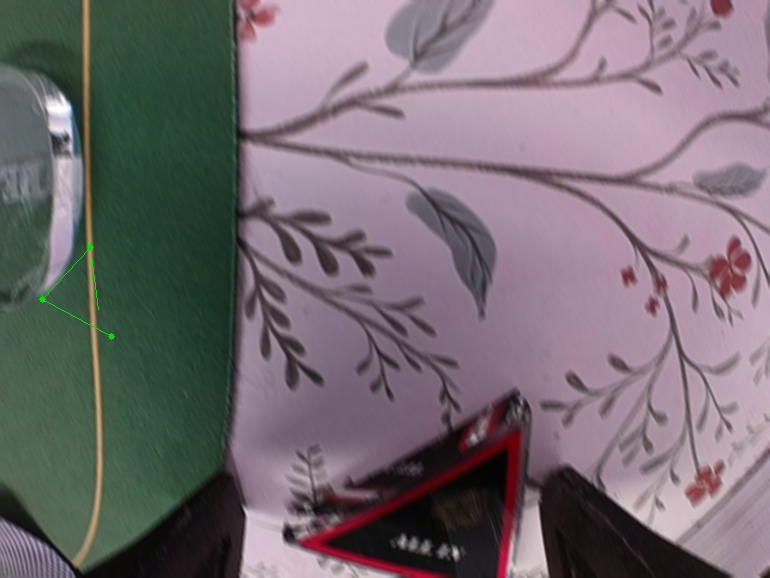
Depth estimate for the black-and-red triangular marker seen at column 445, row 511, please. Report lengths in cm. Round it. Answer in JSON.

{"value_cm": 9}

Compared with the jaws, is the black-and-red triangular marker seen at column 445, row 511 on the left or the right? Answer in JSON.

{"value": "right"}

